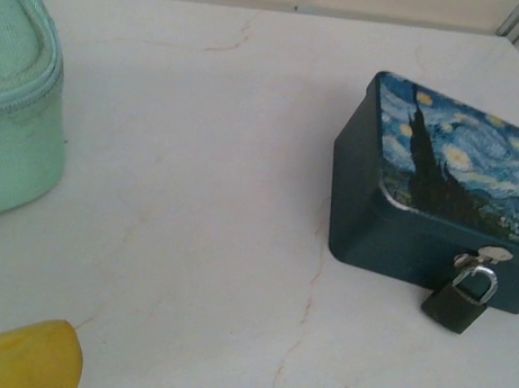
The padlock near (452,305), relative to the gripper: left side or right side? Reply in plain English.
From what I can see, right.

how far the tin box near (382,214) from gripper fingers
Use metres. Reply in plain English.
Distance is 0.172 metres.

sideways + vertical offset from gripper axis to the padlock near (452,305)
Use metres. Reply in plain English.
Move 0.104 metres right and 0.132 metres down.

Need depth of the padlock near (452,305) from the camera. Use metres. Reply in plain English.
Somewhere near 0.294 metres.

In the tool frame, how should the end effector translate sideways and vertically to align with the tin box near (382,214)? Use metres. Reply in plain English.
It's 0.050 metres right and 0.059 metres down.

